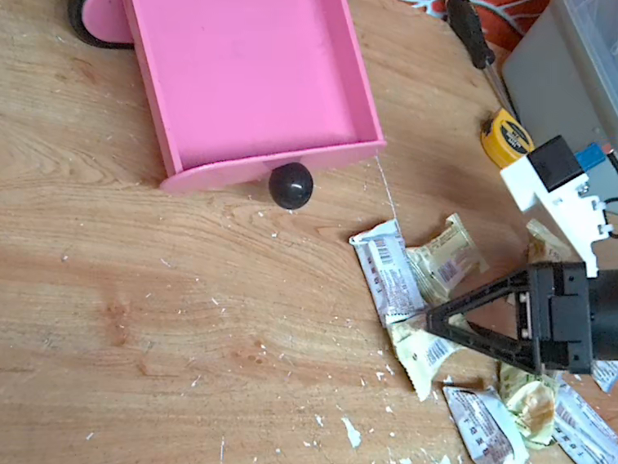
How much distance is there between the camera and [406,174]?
0.51m

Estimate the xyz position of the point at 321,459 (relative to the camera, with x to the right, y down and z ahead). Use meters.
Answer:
(0.007, 0.132, 0.331)

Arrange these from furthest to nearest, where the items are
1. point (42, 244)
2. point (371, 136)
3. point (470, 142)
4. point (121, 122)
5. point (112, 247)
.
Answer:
point (470, 142) → point (371, 136) → point (121, 122) → point (112, 247) → point (42, 244)

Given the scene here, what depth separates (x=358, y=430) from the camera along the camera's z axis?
0.35 meters

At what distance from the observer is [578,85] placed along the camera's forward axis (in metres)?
0.58

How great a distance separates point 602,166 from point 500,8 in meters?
0.24

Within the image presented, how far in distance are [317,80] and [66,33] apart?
7.26 inches

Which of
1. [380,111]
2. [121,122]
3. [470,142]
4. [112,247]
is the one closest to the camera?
[112,247]

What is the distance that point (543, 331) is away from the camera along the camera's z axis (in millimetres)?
345

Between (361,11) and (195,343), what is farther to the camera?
(361,11)

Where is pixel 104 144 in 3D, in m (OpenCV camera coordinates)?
(-0.137, -0.054, 0.365)

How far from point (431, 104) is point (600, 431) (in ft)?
1.07

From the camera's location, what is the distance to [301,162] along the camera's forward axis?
14.98 inches

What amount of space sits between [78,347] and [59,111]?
0.15 metres

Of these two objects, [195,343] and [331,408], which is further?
[331,408]

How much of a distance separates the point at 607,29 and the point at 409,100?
20.0 cm

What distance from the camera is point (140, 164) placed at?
0.37 m

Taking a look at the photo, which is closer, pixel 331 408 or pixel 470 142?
pixel 331 408

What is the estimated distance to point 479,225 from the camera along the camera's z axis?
0.53m

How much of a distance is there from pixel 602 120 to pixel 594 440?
287 mm

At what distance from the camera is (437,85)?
61.5 centimetres

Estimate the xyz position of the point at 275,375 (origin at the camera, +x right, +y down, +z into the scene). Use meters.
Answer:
(-0.022, 0.086, 0.344)

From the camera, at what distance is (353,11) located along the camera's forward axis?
0.60 metres
